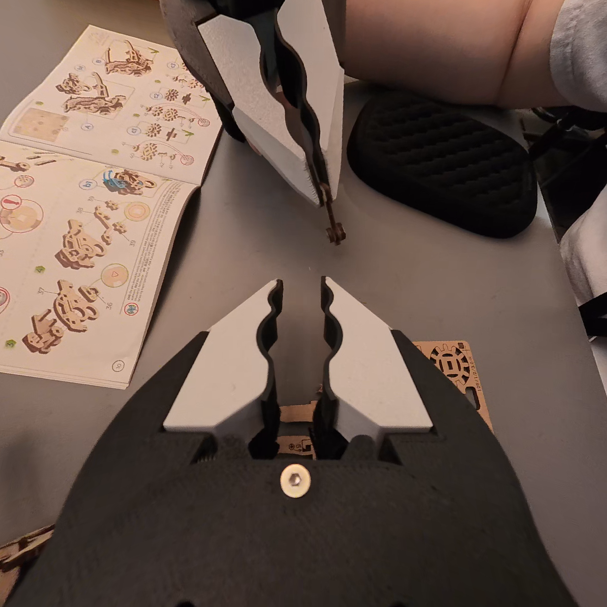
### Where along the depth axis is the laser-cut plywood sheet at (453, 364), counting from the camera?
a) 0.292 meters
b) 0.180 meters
b)

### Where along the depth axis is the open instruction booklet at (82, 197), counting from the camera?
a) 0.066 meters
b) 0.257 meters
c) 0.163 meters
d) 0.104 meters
c)

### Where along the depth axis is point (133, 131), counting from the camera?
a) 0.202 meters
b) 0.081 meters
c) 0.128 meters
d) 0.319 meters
a)

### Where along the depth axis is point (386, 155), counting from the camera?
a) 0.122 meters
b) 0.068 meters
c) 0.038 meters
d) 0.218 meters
d)

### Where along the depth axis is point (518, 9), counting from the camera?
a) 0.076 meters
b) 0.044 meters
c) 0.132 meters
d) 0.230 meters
d)

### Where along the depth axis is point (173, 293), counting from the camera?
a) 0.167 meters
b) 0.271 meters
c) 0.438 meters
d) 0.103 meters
a)

